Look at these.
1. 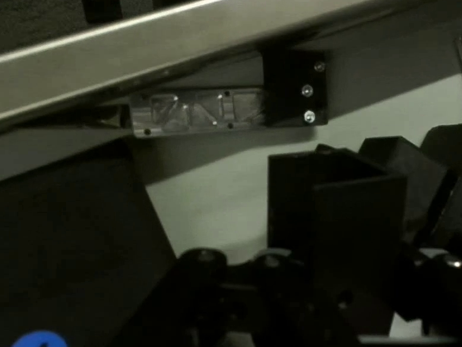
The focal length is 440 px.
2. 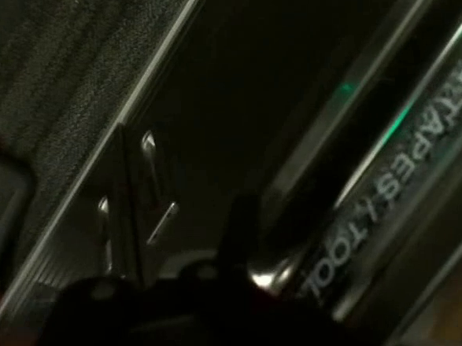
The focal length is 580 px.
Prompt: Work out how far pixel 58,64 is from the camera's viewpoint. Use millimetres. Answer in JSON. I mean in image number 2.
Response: {"value_mm": 954}

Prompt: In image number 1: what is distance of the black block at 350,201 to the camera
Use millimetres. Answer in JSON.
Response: {"value_mm": 126}

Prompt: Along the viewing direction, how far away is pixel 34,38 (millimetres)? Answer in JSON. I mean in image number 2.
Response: {"value_mm": 925}

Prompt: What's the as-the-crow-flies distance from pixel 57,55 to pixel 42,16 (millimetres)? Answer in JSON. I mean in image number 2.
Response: {"value_mm": 65}

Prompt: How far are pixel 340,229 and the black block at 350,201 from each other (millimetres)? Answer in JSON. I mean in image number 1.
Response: {"value_mm": 9}

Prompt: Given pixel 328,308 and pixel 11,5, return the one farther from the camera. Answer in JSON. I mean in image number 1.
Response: {"value": "pixel 11,5"}

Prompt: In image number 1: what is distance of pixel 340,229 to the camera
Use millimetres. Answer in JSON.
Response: {"value_mm": 128}

